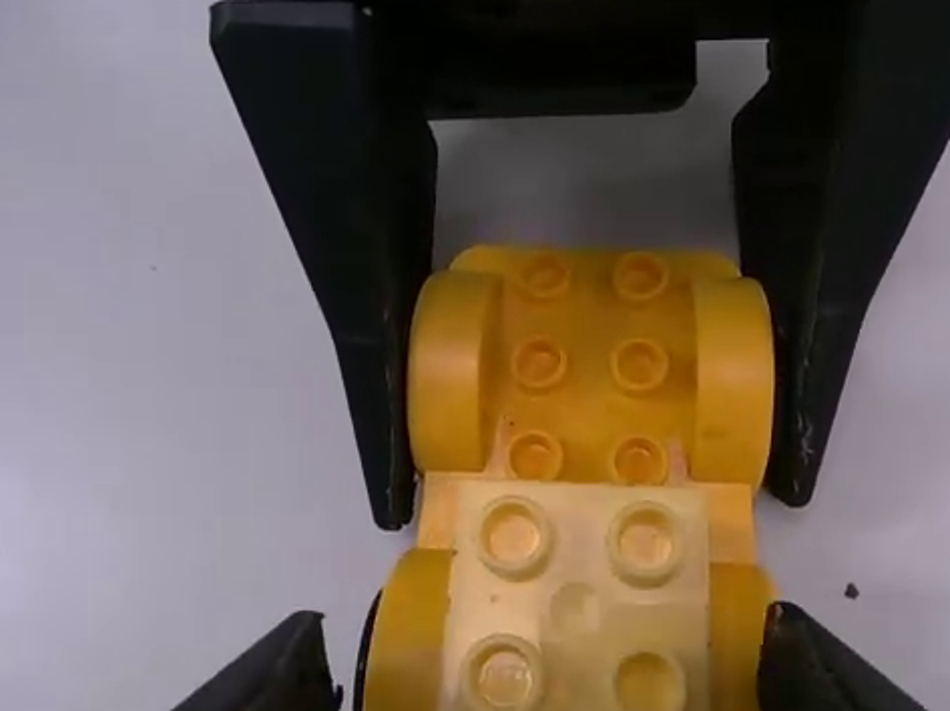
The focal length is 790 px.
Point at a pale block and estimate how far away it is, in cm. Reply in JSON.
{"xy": [577, 645], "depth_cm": 10.2}
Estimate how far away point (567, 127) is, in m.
0.174
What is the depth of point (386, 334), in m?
0.115
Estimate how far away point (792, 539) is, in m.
0.135
